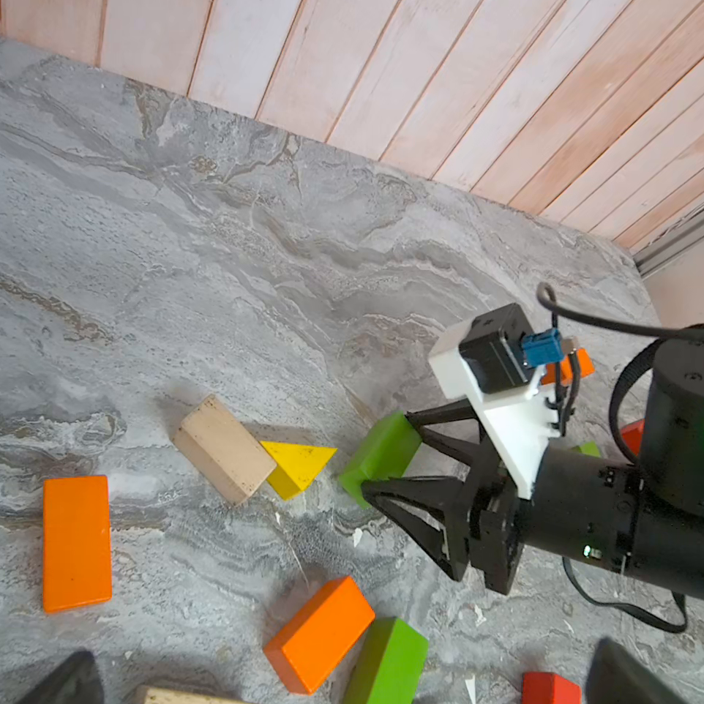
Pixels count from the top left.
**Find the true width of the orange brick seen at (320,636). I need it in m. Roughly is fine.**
Something like 0.03 m.

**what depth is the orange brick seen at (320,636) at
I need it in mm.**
Roughly 280 mm from the viewpoint.

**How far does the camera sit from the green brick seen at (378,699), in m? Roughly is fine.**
Somewhere near 0.28 m.

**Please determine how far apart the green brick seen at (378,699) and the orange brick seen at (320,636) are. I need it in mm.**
I get 50 mm.

